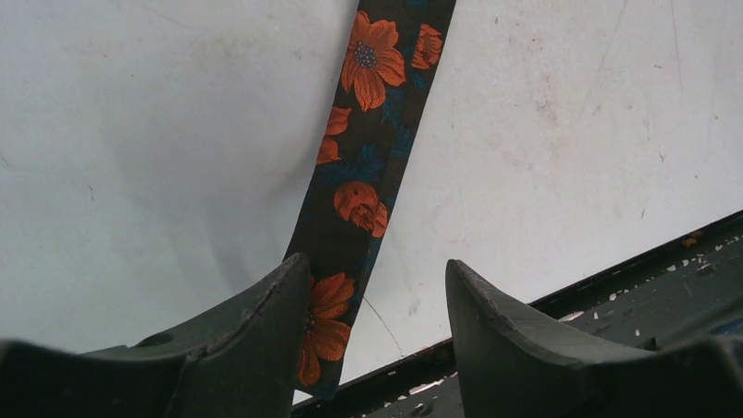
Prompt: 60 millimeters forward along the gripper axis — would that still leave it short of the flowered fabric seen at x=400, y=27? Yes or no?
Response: yes

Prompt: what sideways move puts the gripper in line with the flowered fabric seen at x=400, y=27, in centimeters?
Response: right: 1.3 centimeters

